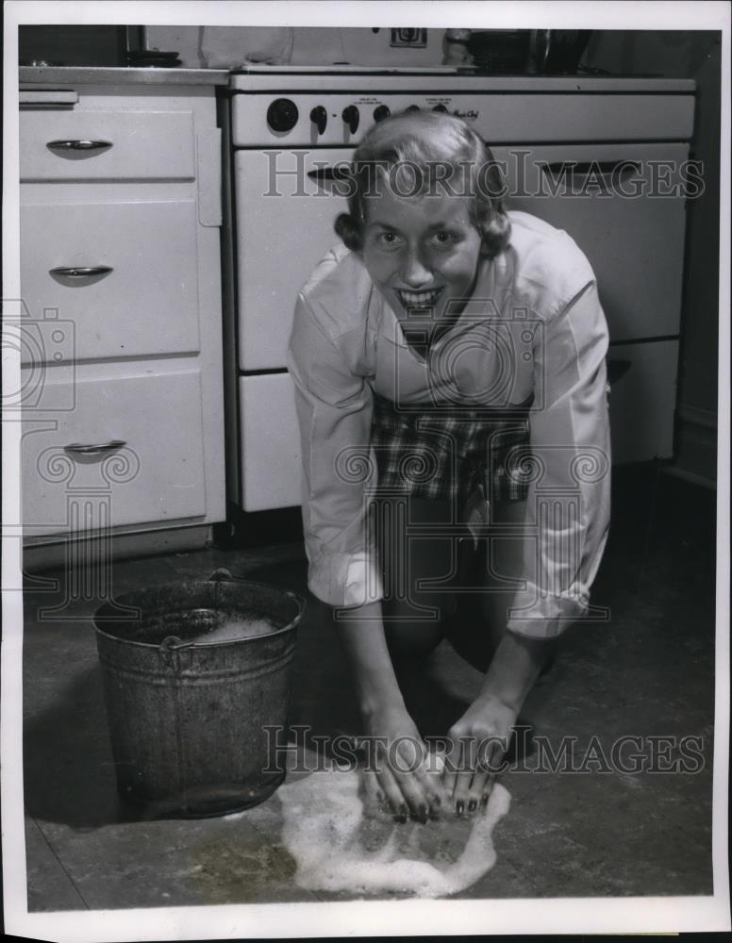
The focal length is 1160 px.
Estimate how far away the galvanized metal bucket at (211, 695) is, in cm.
123.8
